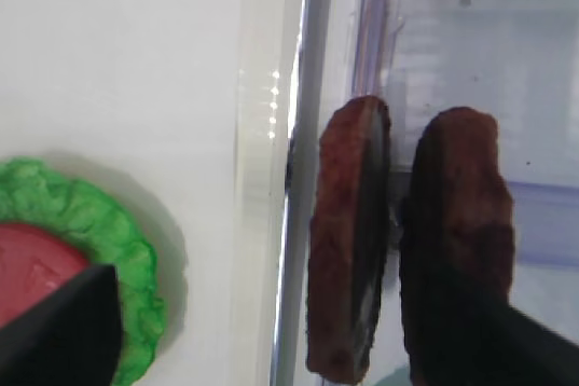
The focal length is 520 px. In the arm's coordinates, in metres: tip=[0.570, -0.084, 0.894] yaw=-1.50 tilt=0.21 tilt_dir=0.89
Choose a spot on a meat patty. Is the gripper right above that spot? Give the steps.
Meat patty: at (349, 225)
Going straight down, the gripper lands at: (305, 192)
Offset right in the picture ≈ 0.018 m
Offset up in the picture ≈ 0.013 m, after correcting for the viewing angle (in raw pixels, the point is below the landing spot)
Picture right, in the arm's axes = (cos(yaw), sin(yaw)) = (cos(-1.50), sin(-1.50)) = (0.071, -0.997)
Picture up, in the arm's axes = (-sin(yaw), cos(yaw)) = (0.997, 0.071)
Move = offset right × picture right + offset up × picture up = 0.018 × (0.071, -0.997) + 0.013 × (0.997, 0.071) = (0.014, -0.017) m
Target = tip + move = (0.570, -0.084) + (0.014, -0.017) = (0.584, -0.101) m
Distance to move = √(0.014² + (-0.017)²) = 0.022 m
Lined up (within 0.02 m)? 0.022 ≥ 0.02, so no
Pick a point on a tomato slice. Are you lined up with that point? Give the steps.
Tomato slice: at (0, 269)
Going straight down, the gripper lands at: (305, 192)
Offset right in the picture ≈ -0.119 m
Offset up in the picture ≈ -0.029 m
Picture right, in the arm's axes = (cos(yaw), sin(yaw)) = (cos(-1.50), sin(-1.50)) = (0.071, -0.997)
Picture up, in the arm's axes = (-sin(yaw), cos(yaw)) = (0.997, 0.071)
Move = offset right × picture right + offset up × picture up = -0.119 × (0.071, -0.997) + (-0.029) × (0.997, 0.071) = (-0.037, 0.117) m
Target = tip + move = (0.570, -0.084) + (-0.037, 0.117) = (0.533, 0.033) m
Distance to move = √((-0.037)² + 0.117²) = 0.123 m
Lined up (within 0.02 m)? 0.123 ≥ 0.02, so no
